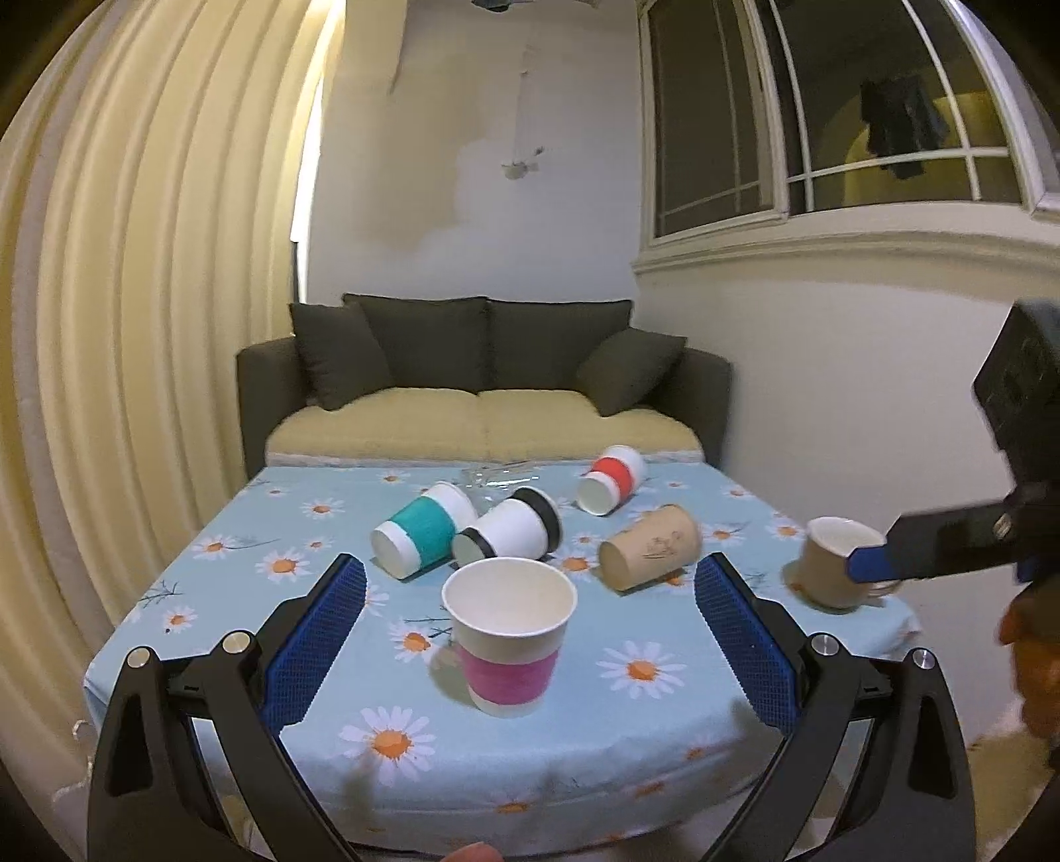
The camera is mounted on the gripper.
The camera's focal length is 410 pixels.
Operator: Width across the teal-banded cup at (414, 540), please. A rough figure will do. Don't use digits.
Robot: Six centimetres
